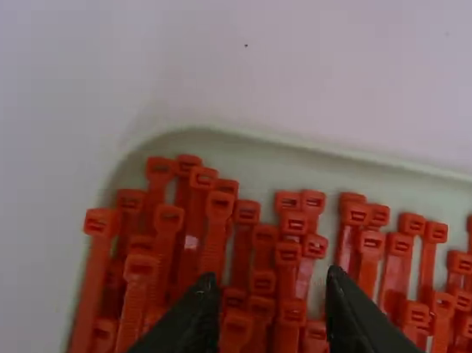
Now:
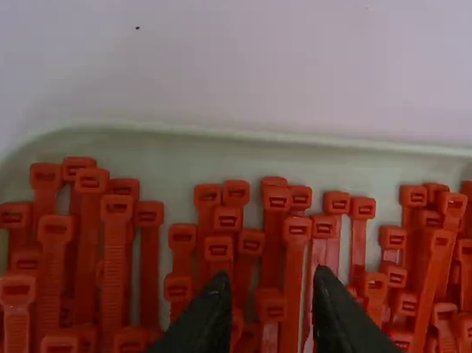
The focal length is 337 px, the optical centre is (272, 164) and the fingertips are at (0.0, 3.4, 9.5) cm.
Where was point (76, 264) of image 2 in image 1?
[180, 253]
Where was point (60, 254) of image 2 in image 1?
[171, 241]
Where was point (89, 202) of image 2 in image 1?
[198, 197]
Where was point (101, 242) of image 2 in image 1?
[204, 234]
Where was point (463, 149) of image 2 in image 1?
out of view
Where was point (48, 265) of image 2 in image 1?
[161, 250]
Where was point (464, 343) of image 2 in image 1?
out of view
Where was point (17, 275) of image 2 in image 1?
[143, 255]
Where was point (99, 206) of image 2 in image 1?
[205, 202]
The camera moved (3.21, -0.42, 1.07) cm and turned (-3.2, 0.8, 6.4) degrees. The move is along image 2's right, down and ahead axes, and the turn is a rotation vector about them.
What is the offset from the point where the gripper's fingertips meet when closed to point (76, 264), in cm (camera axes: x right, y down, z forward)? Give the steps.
Same point in image 1: (180, 253)
Lens distortion: small
With the camera's turn undone = (180, 253) rotated by (3.2, -0.8, -6.4) degrees = (186, 243)
Shift in x = 186 - 76 = 110 px
Pixels from centre = 186 - 272 = -86 px
Depth = (focal length × move right - pixels from centre × move ahead) / shift = (337 × 3.21 - (-86) × 1.07) / 110 = (1081.77 - (-92.02)) / 110 = 1173.79 / 110 = 10.7 cm
Right of the camera = (x - centre x) × depth / focal length = (76 - 272) × 10.7 / 337 = -6.2 cm
Down from the camera = (y - centre y) × depth / focal length = (264 - 164) × 10.7 / 337 = 3.2 cm
From the fingertips = (right, down, depth) - fingertips = (-6.2, 3.2, 10.7) - (0.0, 3.4, 9.5) = (-6.2, -0.2, 1.2) cm
Between the fingers? no
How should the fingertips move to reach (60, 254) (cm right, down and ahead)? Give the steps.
Same point in image 1: (171, 241)
Lens distortion: small
With the camera's turn undone = (171, 241) rotated by (3.2, -0.8, -6.4) degrees = (175, 233)
Shift in x = 175 - 60 = 115 px
Pixels from centre = 175 - 272 = -97 px
Depth = (focal length × move right - pixels from centre × move ahead) / shift = (337 × 3.21 - (-97) × 1.07) / 115 = (1081.77 - (-103.79)) / 115 = 1185.56 / 115 = 10.3 cm
Right of the camera = (x - centre x) × depth / focal length = (60 - 272) × 10.3 / 337 = -6.5 cm
Down from the camera = (y - centre y) × depth / focal length = (254 - 164) × 10.3 / 337 = 2.8 cm
From the fingertips = (right, down, depth) - fingertips = (-6.5, 2.8, 10.3) - (0.0, 3.4, 9.5) = (-6.5, -0.6, 0.8) cm
Between the fingers? no
